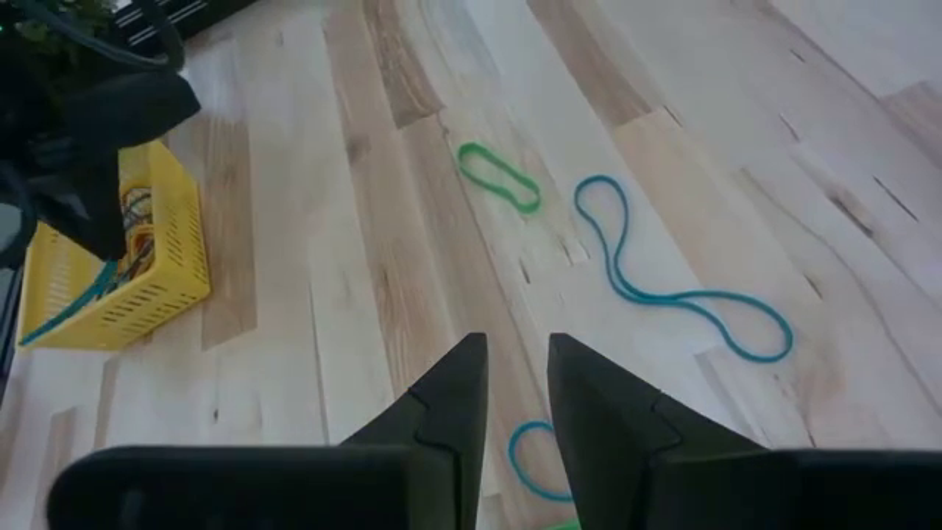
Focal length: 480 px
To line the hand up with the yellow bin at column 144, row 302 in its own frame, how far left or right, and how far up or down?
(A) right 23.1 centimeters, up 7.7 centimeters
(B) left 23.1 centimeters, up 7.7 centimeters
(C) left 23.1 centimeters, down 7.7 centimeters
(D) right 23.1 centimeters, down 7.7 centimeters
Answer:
C
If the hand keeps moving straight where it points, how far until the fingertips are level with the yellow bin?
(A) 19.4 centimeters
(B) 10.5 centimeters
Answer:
A
